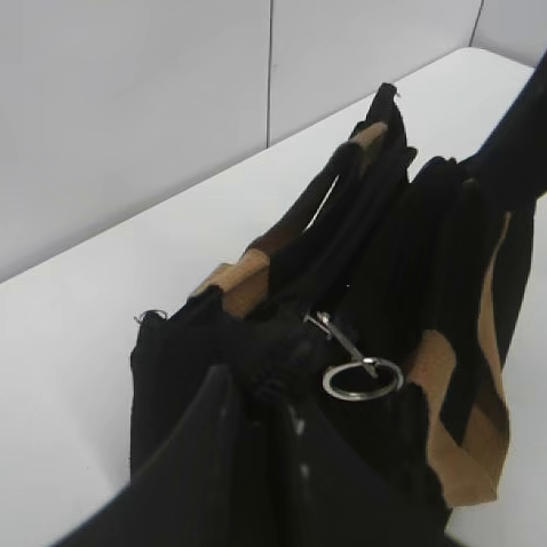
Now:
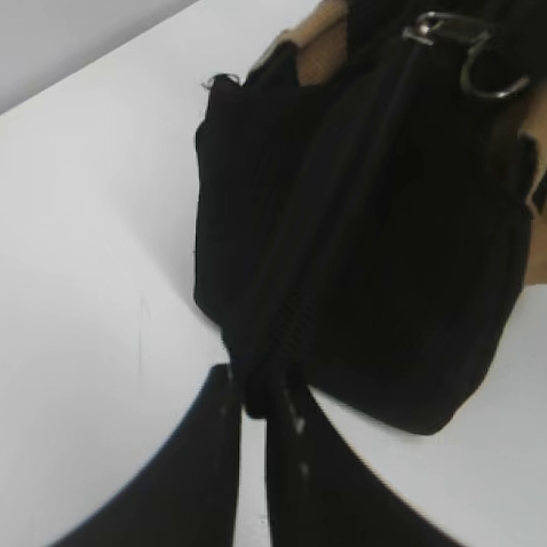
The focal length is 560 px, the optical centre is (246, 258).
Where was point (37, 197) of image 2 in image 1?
out of view
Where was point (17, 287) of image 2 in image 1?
out of view
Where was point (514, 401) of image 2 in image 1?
out of view
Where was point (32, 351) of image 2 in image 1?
out of view
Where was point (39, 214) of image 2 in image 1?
out of view
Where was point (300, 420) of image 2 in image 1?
on the gripper
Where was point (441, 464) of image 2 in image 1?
out of view
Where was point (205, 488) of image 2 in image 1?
on the gripper
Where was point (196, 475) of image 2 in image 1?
on the gripper
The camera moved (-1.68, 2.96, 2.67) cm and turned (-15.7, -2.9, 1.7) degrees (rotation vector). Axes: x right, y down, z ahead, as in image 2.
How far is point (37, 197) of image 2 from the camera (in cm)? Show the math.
Match in image 1: out of view, so can't triangulate
Depth ≈ 40.5 cm
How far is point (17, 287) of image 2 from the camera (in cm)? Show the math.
Match in image 1: out of view, so can't triangulate
Depth ≈ 36.8 cm
